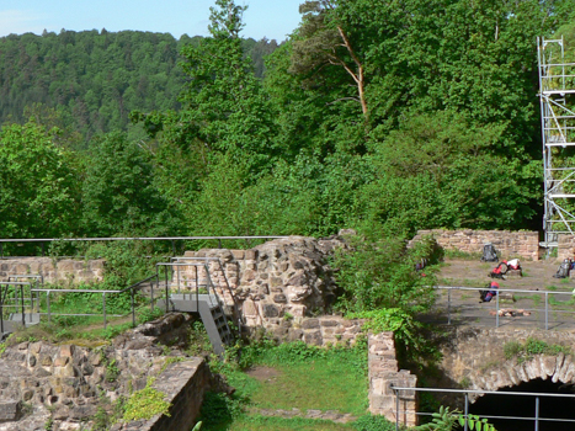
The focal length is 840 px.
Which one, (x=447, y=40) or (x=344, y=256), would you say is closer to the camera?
(x=344, y=256)

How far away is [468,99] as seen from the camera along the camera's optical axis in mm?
32646

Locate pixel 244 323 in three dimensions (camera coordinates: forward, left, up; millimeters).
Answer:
(15365, 800, -1987)

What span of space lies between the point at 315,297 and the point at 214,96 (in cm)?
2468

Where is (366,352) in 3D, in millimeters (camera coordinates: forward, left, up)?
(14631, -1348, -2380)

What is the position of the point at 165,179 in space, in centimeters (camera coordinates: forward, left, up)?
(3849, 566, 169)

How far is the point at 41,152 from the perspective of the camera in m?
34.2

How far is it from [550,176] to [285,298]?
15.8 m

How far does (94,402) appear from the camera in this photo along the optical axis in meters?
10.1

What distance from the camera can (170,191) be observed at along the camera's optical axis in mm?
36456

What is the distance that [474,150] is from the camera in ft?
96.7

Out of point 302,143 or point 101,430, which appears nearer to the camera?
point 101,430

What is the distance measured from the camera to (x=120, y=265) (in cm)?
1659

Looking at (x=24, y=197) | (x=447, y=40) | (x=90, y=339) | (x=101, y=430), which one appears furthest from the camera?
(x=447, y=40)

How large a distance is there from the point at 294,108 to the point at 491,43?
910 cm

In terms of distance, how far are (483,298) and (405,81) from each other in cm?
1861

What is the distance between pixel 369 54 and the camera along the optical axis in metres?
35.3

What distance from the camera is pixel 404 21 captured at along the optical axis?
35445mm

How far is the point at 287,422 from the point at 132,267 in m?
6.38

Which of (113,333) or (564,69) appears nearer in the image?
(113,333)

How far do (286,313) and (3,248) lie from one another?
11639 mm

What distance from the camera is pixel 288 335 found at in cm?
1512

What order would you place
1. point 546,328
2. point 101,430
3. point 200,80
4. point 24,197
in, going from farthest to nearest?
point 200,80, point 24,197, point 546,328, point 101,430
